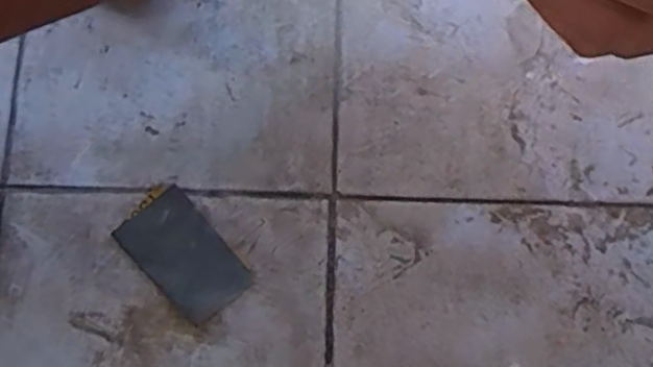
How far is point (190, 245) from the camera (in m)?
0.580
